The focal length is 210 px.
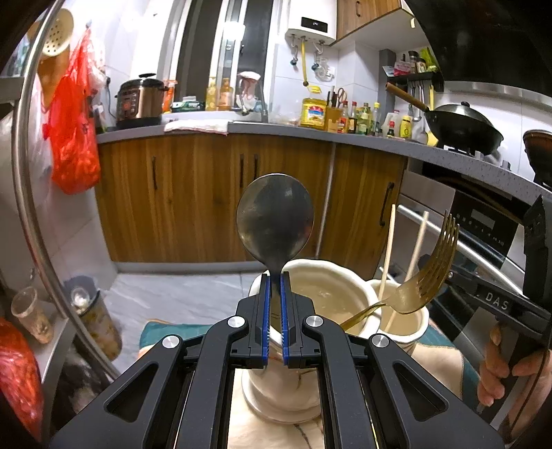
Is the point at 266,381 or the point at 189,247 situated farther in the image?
the point at 189,247

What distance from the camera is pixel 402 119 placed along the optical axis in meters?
1.003

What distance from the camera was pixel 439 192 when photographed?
42.1cm

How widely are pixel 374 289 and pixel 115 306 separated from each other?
3.721 feet

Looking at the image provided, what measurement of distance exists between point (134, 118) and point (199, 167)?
448 millimetres

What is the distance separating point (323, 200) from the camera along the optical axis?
1.078 m

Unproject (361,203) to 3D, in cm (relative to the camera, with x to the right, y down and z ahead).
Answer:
(33.1, -9.8, 77.6)

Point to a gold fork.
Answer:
[428, 272]

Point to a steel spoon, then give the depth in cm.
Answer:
(275, 217), 10.6 cm

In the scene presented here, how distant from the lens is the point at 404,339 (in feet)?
0.425

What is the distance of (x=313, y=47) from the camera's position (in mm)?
1111

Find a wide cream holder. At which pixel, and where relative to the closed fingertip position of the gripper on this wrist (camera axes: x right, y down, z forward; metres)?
(358, 294), offset (0.057, 0.010, 0.003)

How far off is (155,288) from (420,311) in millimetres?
1148

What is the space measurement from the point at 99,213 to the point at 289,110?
1.340 meters

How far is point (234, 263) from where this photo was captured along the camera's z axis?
3.723ft

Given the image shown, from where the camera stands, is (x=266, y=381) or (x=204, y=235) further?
(x=204, y=235)

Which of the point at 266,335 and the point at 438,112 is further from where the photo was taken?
the point at 438,112

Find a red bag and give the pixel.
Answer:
(72, 145)

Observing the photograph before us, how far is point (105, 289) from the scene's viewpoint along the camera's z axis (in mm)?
838

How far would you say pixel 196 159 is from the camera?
0.847 meters

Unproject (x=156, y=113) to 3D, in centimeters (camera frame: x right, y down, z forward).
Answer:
(-62.7, -60.0, 86.3)
